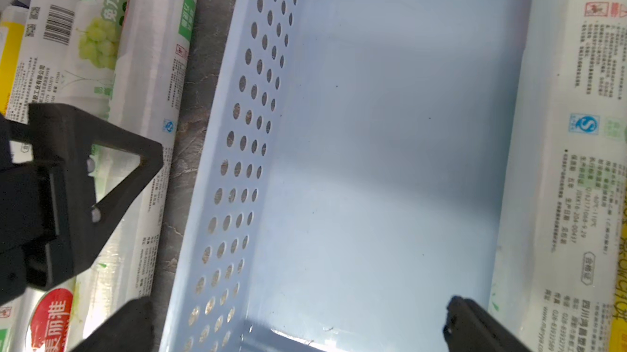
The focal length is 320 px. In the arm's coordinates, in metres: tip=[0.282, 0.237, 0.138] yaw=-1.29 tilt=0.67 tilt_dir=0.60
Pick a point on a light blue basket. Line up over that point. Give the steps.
Light blue basket: pixel (343, 223)
Going straight down, the gripper lands at: (341, 255)
Gap right in the image ≈ 0.001 m
Gap up in the image ≈ 0.019 m
Image right, in the arm's axes = (cos(yaw), sin(yaw)) = (cos(-1.29), sin(-1.29)) = (0.277, -0.961)
Image up, in the arm's axes = (-sin(yaw), cos(yaw)) = (0.961, 0.277)
Move = gap right * image right + gap up * image up = 0.001 * (0.277, -0.961) + 0.019 * (0.961, 0.277) = (0.019, 0.004) m
Goal = tip + move = (0.282, 0.237) + (0.019, 0.004) = (0.301, 0.241) m
Distance to move = sqrt(0.019^2 + 0.004^2) = 0.019 m
Lined up already (within 0.02 m)? 0.019 < 0.02, so yes
